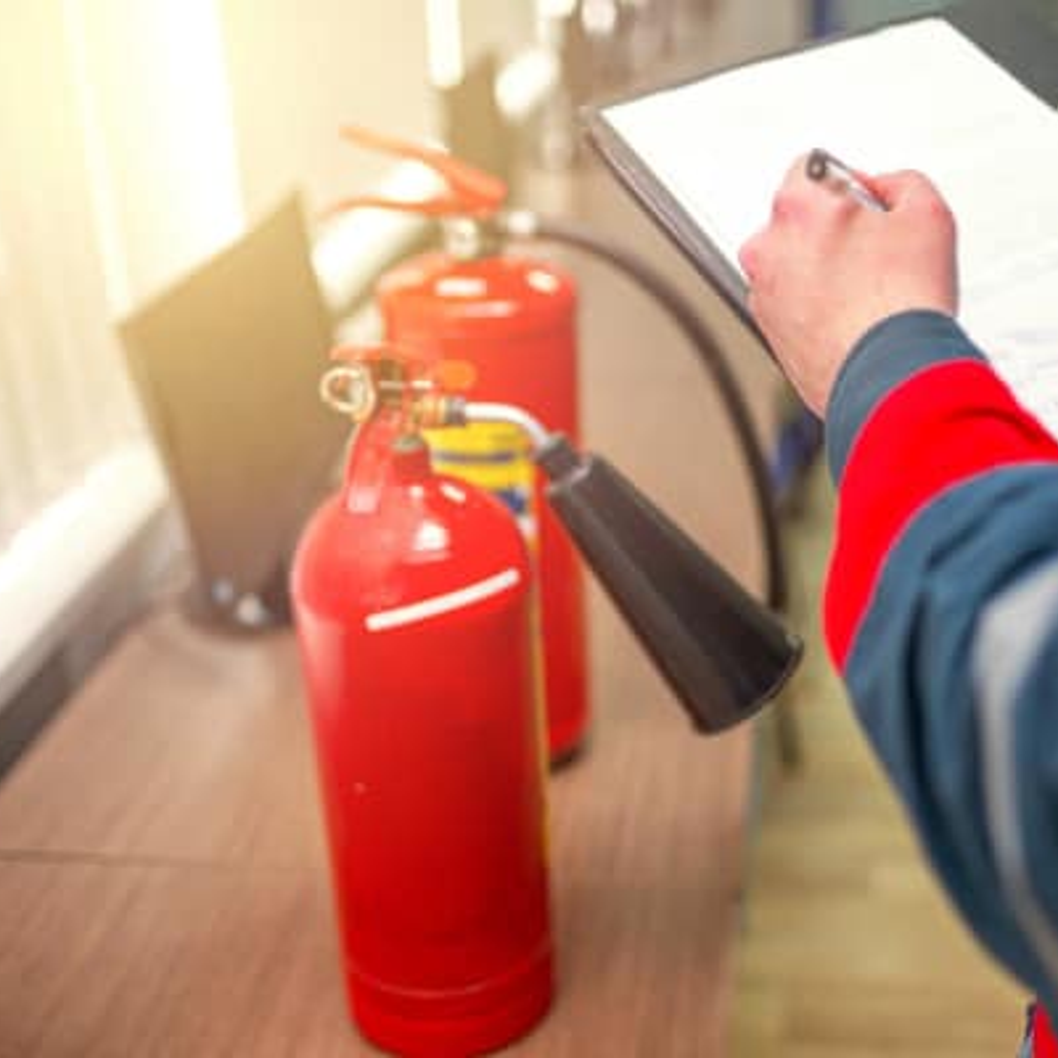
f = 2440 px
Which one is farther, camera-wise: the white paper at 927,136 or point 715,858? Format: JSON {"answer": "point 715,858"}
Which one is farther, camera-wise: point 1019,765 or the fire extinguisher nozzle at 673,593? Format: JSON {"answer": "fire extinguisher nozzle at 673,593"}
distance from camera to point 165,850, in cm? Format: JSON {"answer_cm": 154.5}
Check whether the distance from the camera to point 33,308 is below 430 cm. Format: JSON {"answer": true}
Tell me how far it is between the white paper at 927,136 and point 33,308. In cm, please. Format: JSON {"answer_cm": 81.8}
